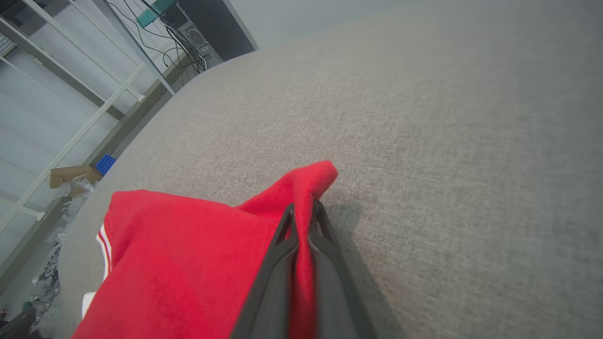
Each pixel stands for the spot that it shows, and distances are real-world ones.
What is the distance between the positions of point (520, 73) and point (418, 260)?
12.2 cm

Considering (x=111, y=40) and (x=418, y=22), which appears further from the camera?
(x=111, y=40)

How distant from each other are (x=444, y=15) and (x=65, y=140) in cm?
185.9

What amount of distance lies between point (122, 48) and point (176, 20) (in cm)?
73.1

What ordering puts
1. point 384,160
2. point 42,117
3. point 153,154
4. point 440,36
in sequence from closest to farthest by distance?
point 384,160
point 440,36
point 153,154
point 42,117

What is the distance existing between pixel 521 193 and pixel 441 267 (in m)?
0.046

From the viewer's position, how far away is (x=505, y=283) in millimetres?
80

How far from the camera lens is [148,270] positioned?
5.47 inches

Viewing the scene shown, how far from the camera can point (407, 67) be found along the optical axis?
172 millimetres

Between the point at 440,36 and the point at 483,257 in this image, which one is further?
the point at 440,36

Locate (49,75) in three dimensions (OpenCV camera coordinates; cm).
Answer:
(-138.0, -51.1, 119.1)

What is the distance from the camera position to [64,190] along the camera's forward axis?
110.1 centimetres

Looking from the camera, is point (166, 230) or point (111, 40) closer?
point (166, 230)

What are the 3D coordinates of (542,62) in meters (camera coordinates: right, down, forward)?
(0.137, -0.060, 0.123)

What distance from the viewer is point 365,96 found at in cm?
17.5

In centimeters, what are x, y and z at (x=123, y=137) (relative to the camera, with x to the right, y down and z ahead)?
(-108.7, -18.8, 139.0)

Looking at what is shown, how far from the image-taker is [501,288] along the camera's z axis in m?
0.080

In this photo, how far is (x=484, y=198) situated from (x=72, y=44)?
189.8 centimetres

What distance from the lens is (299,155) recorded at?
172 mm

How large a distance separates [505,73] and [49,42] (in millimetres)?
1902

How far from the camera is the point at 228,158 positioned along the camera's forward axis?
22.2 cm

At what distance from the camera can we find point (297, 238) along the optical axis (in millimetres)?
78

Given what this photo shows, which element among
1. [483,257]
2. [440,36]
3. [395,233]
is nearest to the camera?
[483,257]
